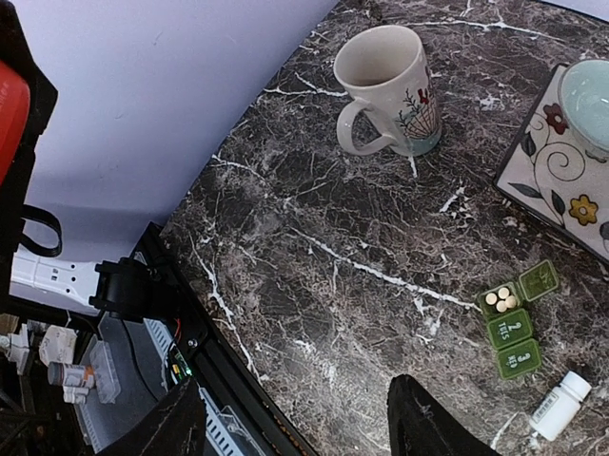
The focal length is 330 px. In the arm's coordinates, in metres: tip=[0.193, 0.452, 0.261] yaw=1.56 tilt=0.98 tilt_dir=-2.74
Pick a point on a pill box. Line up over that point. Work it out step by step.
Pill box: at (536, 282)
Where the gripper would land: (426, 367)
Gap right in the picture ≈ 0.116 m
Gap up in the picture ≈ 0.059 m
Picture right, in the arm's axes = (cos(yaw), sin(yaw)) = (cos(1.56), sin(1.56)) = (0.011, 1.000)
Picture up, in the arm's axes = (-sin(yaw), cos(yaw)) = (-1.000, 0.011)
Move = gap right * picture right + gap up * picture up = 0.116 * (0.011, 1.000) + 0.059 * (-1.000, 0.011) = (-0.058, 0.117) m
Target = tip + move = (0.193, 0.452) + (-0.058, 0.117) = (0.135, 0.569) m
Distance to move = sqrt((-0.058)^2 + 0.117^2) = 0.131 m
Lined up to begin with (within 0.02 m)? 0.131 >= 0.02, so no
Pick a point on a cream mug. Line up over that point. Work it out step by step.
Cream mug: at (382, 68)
Where the gripper would land: (426, 367)
Gap right in the picture ≈ 0.023 m, ignoring height (the point only appears left of the landing spot because of the viewpoint)
Gap up in the picture ≈ 0.295 m
Picture right, in the arm's axes = (cos(yaw), sin(yaw)) = (cos(1.56), sin(1.56)) = (0.011, 1.000)
Picture up, in the arm's axes = (-sin(yaw), cos(yaw)) = (-1.000, 0.011)
Move = gap right * picture right + gap up * picture up = 0.023 * (0.011, 1.000) + 0.295 * (-1.000, 0.011) = (-0.295, 0.026) m
Target = tip + move = (0.193, 0.452) + (-0.295, 0.026) = (-0.102, 0.478) m
Distance to move = sqrt((-0.295)^2 + 0.026^2) = 0.296 m
Lined up to begin with (within 0.02 m)? 0.296 >= 0.02, so no
